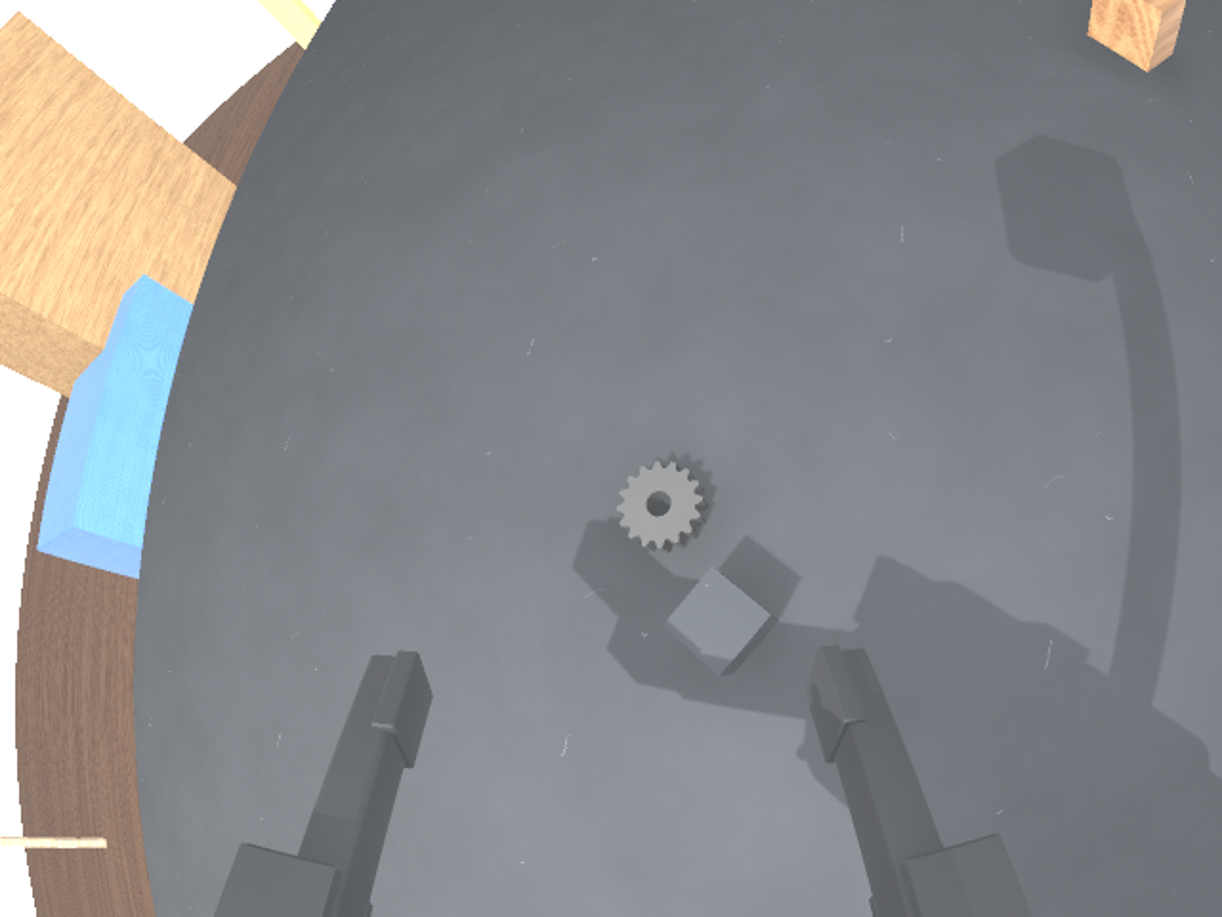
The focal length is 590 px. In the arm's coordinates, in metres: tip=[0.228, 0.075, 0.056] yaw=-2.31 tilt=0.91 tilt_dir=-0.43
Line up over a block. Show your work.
Block: at (720, 623)
Spot straight below the gripper: (684, 674)
Offset right in the picture ≈ 0.019 m
Offset up in the picture ≈ 0.016 m
Picture right, in the arm's axes = (cos(yaw), sin(yaw)) = (cos(-2.31), sin(-2.31)) = (-0.674, -0.739)
Picture up, in the arm's axes = (-sin(yaw), cos(yaw)) = (0.739, -0.674)
Move = offset right · picture right + offset up · picture up = 0.019 · (-0.674, -0.739) + 0.016 · (0.739, -0.674) = (-0.001, -0.025) m
Target = tip + move = (0.228, 0.075) + (-0.001, -0.025) = (0.227, 0.050) m
Distance to move = √((-0.001)² + (-0.025)²) = 0.025 m
Lined up before the move (within 0.02 m)? 0.025 ≥ 0.02, so no
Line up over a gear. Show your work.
Gear: at (652, 497)
Spot straight below the gripper: (684, 674)
Offset right in the picture ≈ -0.008 m
Offset up in the picture ≈ 0.066 m
Picture right, in the arm's axes = (cos(yaw), sin(yaw)) = (cos(-2.31), sin(-2.31)) = (-0.674, -0.739)
Picture up, in the arm's axes = (-sin(yaw), cos(yaw)) = (0.739, -0.674)
Move = offset right · picture right + offset up · picture up = -0.008 · (-0.674, -0.739) + 0.066 · (0.739, -0.674) = (0.054, -0.039) m
Target = tip + move = (0.228, 0.075) + (0.054, -0.039) = (0.282, 0.036) m
Distance to move = √(0.054² + (-0.039)²) = 0.067 m
Lined up before the move (within 0.02 m)? 0.067 ≥ 0.02, so no
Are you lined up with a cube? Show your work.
Cube: at (1121, 42)
Spot straight below the gripper: (684, 674)
Offset right in the picture ≈ 0.308 m
Offset up in the picture ≈ 0.298 m
Picture right, in the arm's axes = (cos(yaw), sin(yaw)) = (cos(-2.31), sin(-2.31)) = (-0.674, -0.739)
Picture up, in the arm's axes = (-sin(yaw), cos(yaw)) = (0.739, -0.674)
Move = offset right · picture right + offset up · picture up = 0.308 · (-0.674, -0.739) + 0.298 · (0.739, -0.674) = (0.013, -0.428) m
Target = tip + move = (0.228, 0.075) + (0.013, -0.428) = (0.241, -0.353) m
Distance to move = √(0.013² + (-0.428)²) = 0.428 m
Lined up (within 0.02 m)? 0.428 ≥ 0.02, so no
